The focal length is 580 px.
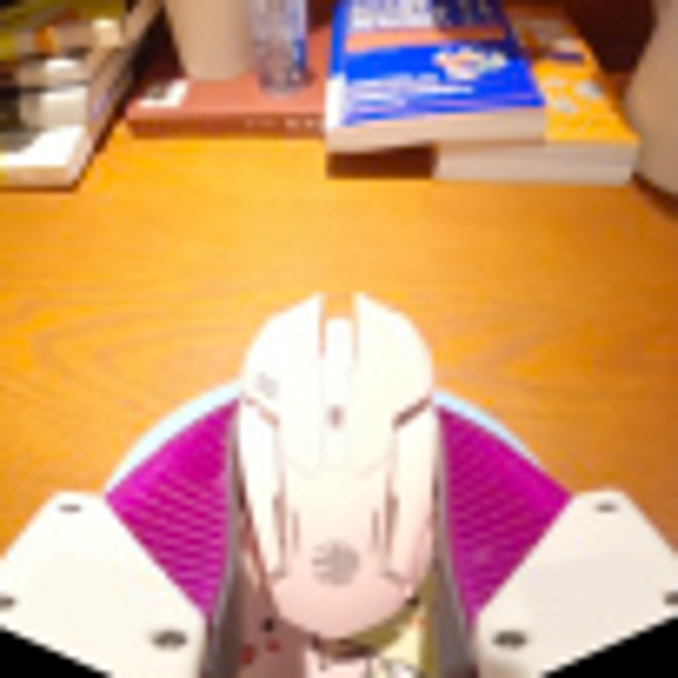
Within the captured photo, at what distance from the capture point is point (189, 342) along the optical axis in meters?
0.317

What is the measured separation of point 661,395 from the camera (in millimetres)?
286

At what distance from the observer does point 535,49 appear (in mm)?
412

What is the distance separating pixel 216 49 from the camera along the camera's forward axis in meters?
0.399

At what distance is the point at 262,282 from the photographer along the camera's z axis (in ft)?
1.112

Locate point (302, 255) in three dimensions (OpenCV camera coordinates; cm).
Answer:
(-2.2, -5.0, 35.1)

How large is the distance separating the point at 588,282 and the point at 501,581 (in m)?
0.282

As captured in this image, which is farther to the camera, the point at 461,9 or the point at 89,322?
the point at 461,9

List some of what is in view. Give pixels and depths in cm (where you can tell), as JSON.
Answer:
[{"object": "small bottle", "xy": [282, 3], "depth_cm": 34.5}, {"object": "white computer mouse", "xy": [335, 461]}]

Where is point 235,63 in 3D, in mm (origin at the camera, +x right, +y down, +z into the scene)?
(-81, -211, 411)

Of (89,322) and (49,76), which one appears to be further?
(49,76)

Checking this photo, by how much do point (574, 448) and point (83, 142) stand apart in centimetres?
38.7

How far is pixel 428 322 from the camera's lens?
0.321 m

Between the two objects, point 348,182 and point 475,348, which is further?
point 348,182

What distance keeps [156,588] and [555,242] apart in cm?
32.8

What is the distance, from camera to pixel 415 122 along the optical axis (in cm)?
34.3

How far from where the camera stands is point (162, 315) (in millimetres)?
327

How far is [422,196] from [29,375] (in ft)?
0.895
